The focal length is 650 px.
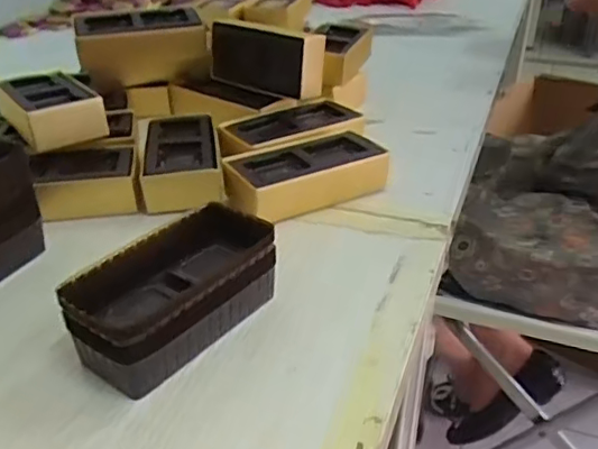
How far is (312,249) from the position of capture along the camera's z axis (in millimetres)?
433

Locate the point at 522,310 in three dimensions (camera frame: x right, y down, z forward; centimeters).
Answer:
(28.9, 11.1, 83.1)

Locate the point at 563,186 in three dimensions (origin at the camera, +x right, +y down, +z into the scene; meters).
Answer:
(0.359, -0.051, 0.872)

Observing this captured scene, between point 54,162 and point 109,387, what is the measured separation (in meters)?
0.236

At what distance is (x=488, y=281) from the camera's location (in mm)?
829

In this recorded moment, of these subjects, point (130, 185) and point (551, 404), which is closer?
point (130, 185)

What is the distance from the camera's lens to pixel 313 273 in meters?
0.414

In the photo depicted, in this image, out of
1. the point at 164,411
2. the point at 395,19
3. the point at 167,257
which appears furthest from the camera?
the point at 395,19

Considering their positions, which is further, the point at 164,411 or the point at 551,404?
the point at 551,404

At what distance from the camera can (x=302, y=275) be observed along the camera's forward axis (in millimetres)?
410

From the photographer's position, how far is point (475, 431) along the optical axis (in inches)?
42.79

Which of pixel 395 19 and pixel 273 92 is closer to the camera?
pixel 273 92

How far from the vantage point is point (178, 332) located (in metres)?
0.326

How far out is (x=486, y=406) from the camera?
1079 millimetres

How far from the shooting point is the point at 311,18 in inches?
36.41

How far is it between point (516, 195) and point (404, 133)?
34.5 centimetres

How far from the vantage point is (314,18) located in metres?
0.925

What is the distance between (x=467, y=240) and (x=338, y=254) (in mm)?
437

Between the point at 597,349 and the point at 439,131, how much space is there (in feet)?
1.384

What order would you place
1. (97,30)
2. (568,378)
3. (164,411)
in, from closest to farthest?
(164,411) < (97,30) < (568,378)

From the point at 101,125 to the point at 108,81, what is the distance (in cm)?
13.1

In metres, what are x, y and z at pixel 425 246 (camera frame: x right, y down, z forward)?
(0.086, 0.015, 0.437)

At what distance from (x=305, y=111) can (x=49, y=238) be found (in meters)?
0.241
